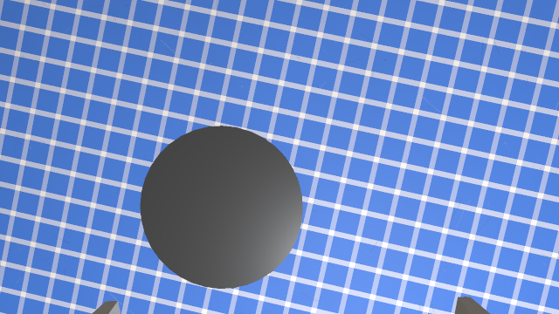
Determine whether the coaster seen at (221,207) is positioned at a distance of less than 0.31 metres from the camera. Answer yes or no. yes
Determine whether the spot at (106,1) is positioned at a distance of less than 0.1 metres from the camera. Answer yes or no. no
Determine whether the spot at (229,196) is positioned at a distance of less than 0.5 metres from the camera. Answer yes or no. yes
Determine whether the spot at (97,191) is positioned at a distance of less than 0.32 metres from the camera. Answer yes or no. yes
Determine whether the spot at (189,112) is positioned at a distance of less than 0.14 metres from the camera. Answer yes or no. no
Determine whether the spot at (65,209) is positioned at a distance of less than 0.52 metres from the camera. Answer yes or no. yes
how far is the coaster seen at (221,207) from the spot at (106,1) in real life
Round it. They're about 0.15 metres apart.
